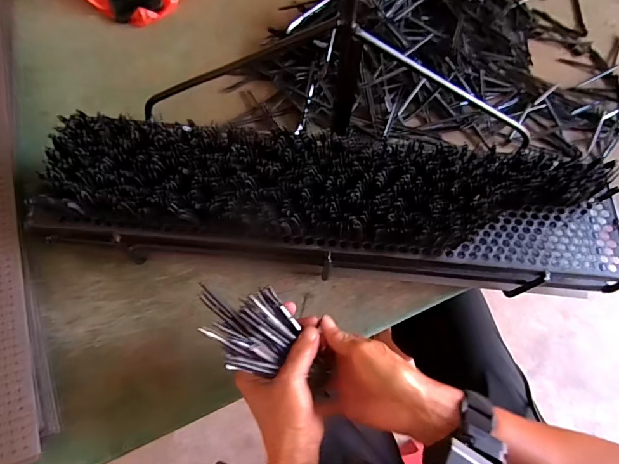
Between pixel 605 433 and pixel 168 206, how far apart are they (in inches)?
44.24

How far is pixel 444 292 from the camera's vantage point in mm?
475

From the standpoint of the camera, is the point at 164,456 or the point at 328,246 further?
the point at 164,456

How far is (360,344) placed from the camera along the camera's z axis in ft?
1.120

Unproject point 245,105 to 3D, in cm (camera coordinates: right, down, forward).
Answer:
(-9.0, -18.0, 57.6)

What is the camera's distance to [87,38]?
61.7cm

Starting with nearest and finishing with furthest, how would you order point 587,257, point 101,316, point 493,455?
1. point 493,455
2. point 587,257
3. point 101,316

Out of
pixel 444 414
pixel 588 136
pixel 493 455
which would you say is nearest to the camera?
pixel 493 455

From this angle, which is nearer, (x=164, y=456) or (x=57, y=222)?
(x=57, y=222)

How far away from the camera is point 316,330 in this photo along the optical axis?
1.198 ft

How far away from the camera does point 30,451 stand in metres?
0.376

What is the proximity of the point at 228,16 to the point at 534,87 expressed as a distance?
1.545 feet

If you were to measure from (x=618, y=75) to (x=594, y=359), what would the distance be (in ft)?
2.410

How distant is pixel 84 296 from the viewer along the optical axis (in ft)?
1.494

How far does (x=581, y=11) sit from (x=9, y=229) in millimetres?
870

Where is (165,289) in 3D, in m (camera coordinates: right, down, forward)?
(-0.167, 0.067, 0.474)

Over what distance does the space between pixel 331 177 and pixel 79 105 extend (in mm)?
400

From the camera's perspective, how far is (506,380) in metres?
0.477

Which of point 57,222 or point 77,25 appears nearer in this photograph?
point 57,222

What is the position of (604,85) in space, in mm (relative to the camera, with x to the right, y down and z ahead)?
(429, -212, 575)

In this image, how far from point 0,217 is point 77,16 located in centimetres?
36.4

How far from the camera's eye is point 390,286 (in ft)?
1.530

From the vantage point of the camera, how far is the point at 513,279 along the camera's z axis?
0.425 metres
